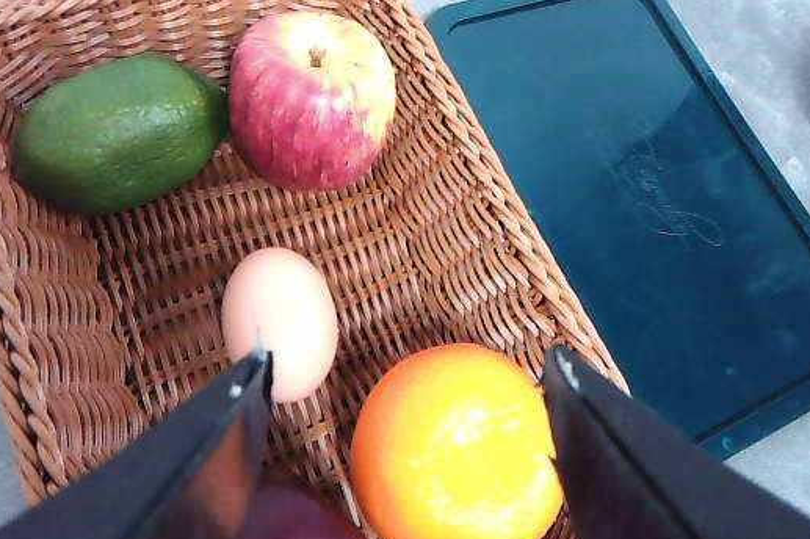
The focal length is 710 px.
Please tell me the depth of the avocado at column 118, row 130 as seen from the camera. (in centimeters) About 27.1 centimeters
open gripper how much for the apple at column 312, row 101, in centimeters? About 6.8 centimeters
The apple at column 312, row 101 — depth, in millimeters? About 275 millimeters
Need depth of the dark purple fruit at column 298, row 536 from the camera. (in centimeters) About 21.8 centimeters
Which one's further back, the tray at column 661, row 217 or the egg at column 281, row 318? The tray
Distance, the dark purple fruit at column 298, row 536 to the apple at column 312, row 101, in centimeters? About 15.2 centimeters
